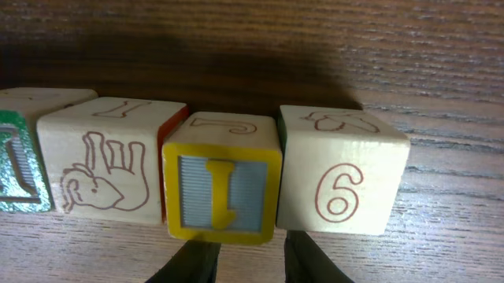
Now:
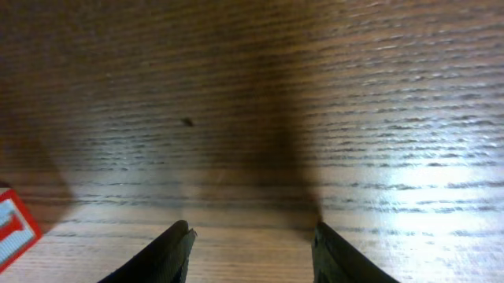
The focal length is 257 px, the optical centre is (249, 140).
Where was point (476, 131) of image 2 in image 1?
out of view
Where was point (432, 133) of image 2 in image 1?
out of view
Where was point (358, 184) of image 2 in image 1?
out of view
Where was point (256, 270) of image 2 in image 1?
out of view
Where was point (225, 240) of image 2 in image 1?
out of view
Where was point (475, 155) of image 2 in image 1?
out of view
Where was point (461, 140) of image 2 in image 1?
out of view
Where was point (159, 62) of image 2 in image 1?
out of view
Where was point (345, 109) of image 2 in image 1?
out of view
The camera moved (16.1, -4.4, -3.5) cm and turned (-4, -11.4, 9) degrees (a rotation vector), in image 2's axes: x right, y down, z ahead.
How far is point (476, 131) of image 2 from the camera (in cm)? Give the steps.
Match in image 1: out of view, so can't triangulate
Estimated depth: about 7.2 cm
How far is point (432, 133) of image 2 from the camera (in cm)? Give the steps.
Match in image 1: out of view, so can't triangulate
Estimated depth: about 7.5 cm
